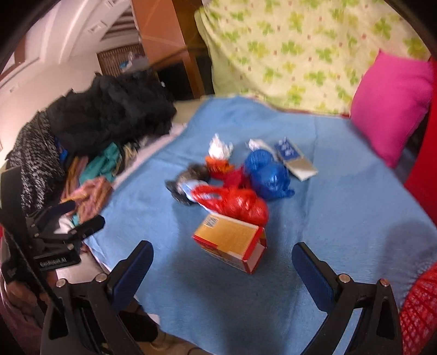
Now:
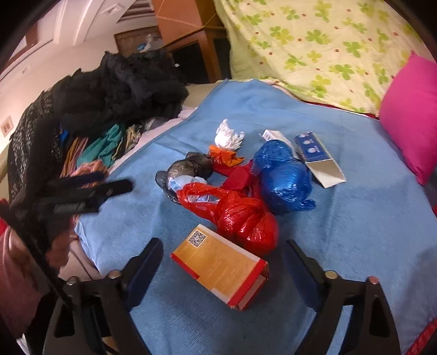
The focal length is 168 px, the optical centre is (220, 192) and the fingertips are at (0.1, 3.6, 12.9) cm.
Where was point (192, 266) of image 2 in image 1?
[211, 240]
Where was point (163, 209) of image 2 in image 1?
[175, 210]
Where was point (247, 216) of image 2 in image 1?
[245, 202]
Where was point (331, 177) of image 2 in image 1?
[305, 171]
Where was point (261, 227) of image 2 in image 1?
[256, 207]
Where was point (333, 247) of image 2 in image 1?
[312, 221]
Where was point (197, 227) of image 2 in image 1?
[209, 214]
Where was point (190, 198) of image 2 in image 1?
[199, 195]
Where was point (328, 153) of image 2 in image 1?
[301, 154]
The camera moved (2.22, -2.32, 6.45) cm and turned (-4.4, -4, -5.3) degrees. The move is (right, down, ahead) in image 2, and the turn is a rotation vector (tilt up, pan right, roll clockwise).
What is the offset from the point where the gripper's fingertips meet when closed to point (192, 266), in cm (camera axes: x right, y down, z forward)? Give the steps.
In image 1: (211, 240)
Lens distortion: too large to triangulate
Depth by eye ≈ 11.9 cm
Right of the camera ≈ -2.2 cm
Down from the camera ≈ 5.7 cm
Offset = (right, down, depth) - fingertips = (-2.2, 5.7, 11.9) - (0.1, 3.6, 12.9) = (-2.3, 2.1, -1.0) cm
Is that point where the fingertips would close? maybe
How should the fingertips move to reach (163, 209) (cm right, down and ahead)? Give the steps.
In image 1: (175, 210)
Lens distortion: small
Without the rotation = (175, 210) rotated by (4.4, 4, 5.3) degrees = (187, 193)
Parallax in x = 187 - 163 = 24 px
Pixels from centre = 187 - 220 = -33 px
Depth = (focal length × move right - pixels from centre × move ahead) / parallax = (168 × 2.22 - (-33) × 6.45) / 24 = (372.96 - (-212.85)) / 24 = 585.81 / 24 = 24.4 cm
Right of the camera ≈ -8.8 cm
Down from the camera ≈ 2.7 cm
Offset = (right, down, depth) - fingertips = (-8.8, 2.7, 24.4) - (0.1, 3.6, 12.9) = (-8.9, -0.9, 11.5) cm
Is that point where the fingertips would close? no
